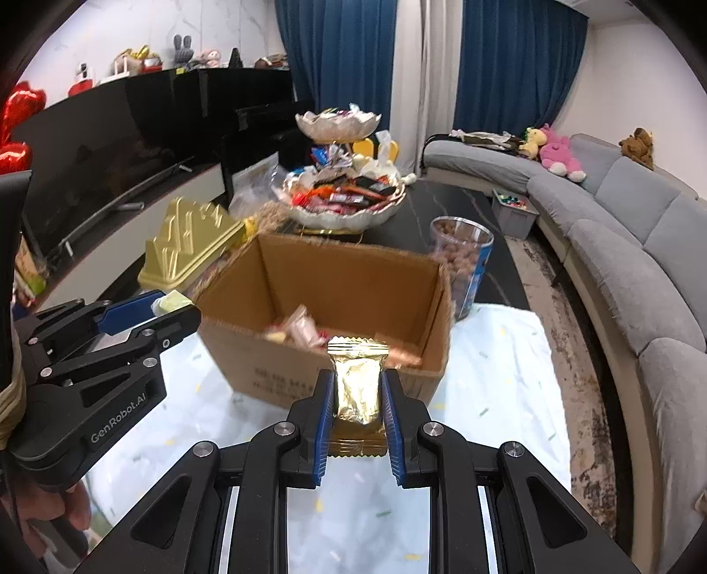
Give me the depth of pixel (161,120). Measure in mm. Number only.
1111
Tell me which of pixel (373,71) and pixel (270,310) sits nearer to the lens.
pixel (270,310)
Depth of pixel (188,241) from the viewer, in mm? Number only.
358
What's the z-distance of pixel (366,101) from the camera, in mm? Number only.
1951
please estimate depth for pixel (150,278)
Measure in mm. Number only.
338
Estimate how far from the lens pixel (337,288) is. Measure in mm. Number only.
346
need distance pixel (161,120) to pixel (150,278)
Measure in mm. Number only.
1673
